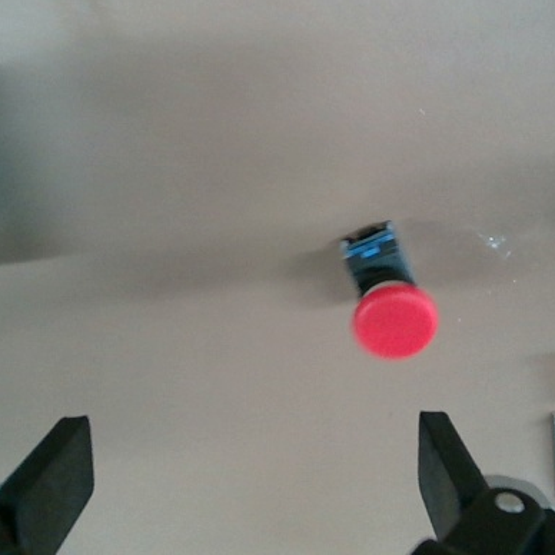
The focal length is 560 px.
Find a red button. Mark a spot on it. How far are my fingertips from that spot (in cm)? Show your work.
Where the fingertips would meet: pixel (258, 427), depth ≈ 16.4 cm
Red button: pixel (395, 319), depth ≈ 24.7 cm
Ahead = object depth − fingertip depth = 24.7 − 16.4 = 8.3 cm
Right of the fingertips ≈ 5.6 cm
Down from the fingertips ≈ -1.7 cm
Distance = √(ahead² + right² + down²) = √(8.3² + 5.6² + (-1.7)²) = 10.2 cm
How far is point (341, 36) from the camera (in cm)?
26.9
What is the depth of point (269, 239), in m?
0.31
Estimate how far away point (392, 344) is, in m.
0.25
